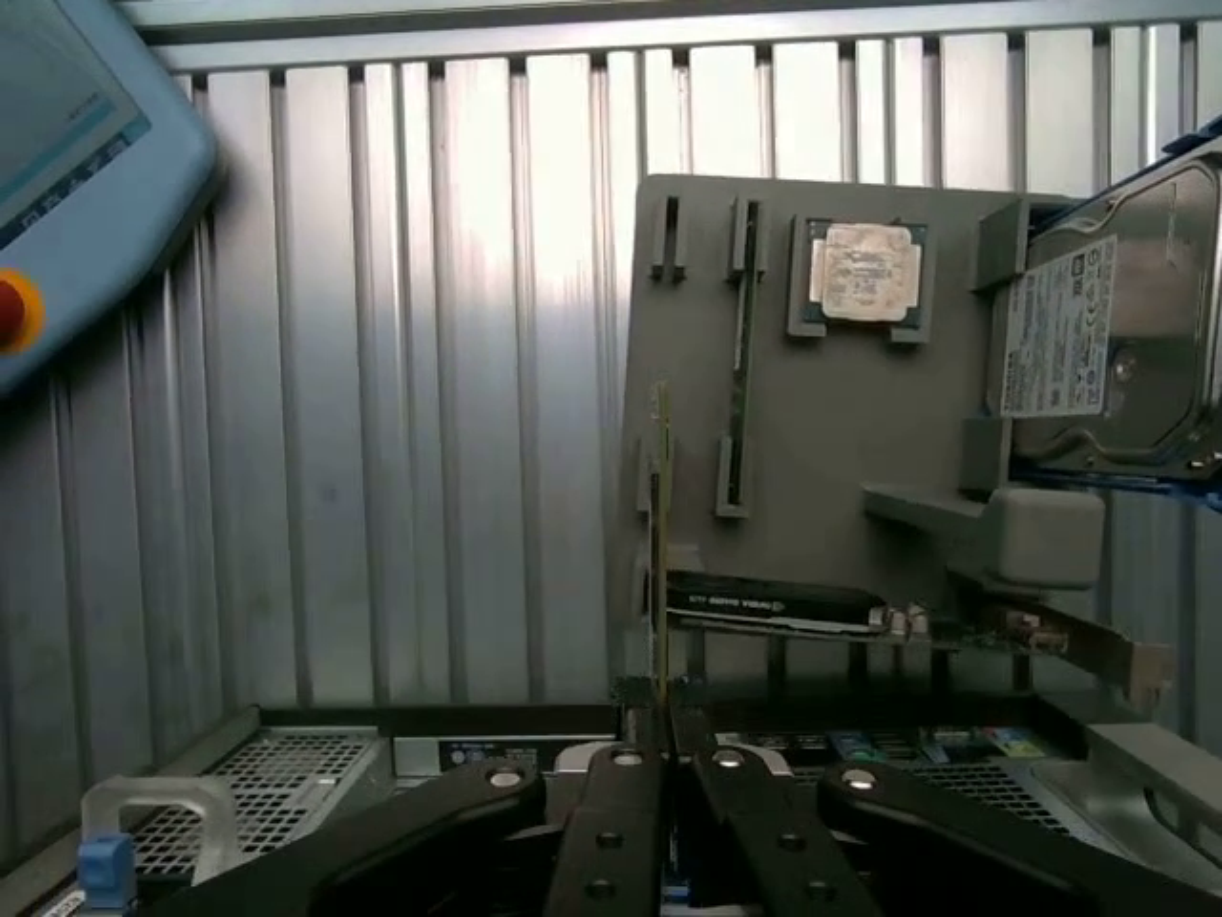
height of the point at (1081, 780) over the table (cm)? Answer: 6.5 centimetres.
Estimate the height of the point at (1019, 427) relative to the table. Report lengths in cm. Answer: 4.9 centimetres.
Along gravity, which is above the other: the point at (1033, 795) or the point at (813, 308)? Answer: The point at (1033, 795).
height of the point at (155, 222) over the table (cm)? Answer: 3.7 centimetres.
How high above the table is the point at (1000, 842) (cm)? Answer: 28.4 centimetres.
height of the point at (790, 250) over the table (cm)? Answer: 1.6 centimetres.
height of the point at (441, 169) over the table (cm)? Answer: 0.0 centimetres.
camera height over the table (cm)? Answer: 37.0 centimetres.
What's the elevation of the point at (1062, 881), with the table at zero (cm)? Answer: 29.1 centimetres.
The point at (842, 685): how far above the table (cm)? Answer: 0.0 centimetres.
